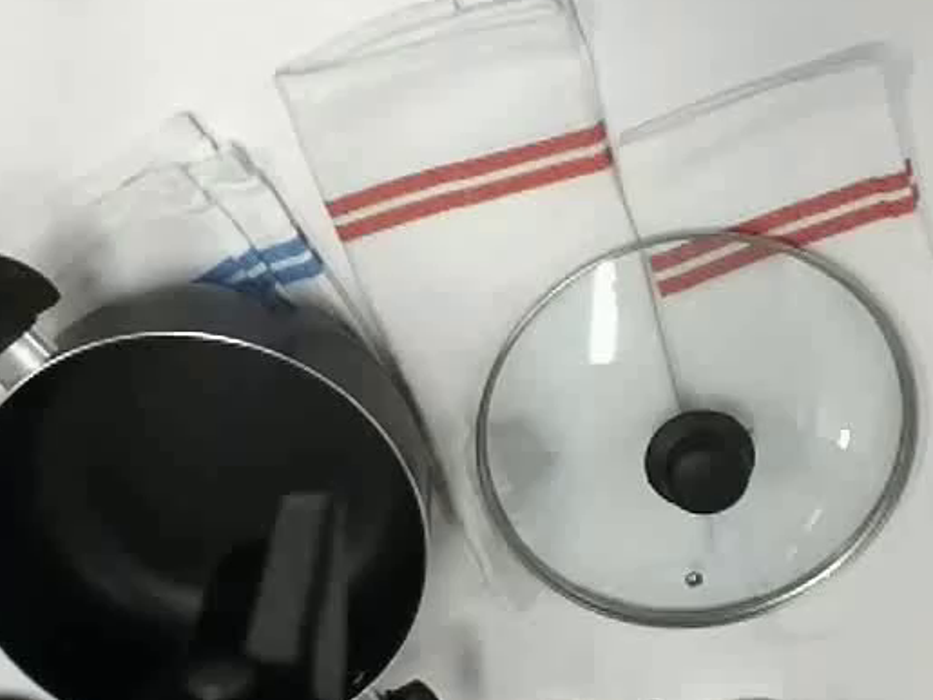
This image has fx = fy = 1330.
If you stood in front of the camera facing into its lens, which hand would be on the side of the dark knob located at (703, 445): right or left?
A. right B. left
B
Suppose the image is cut in two down the middle and only the right piece is saved. Is the dark knob in the saved piece?
A. yes B. no
A
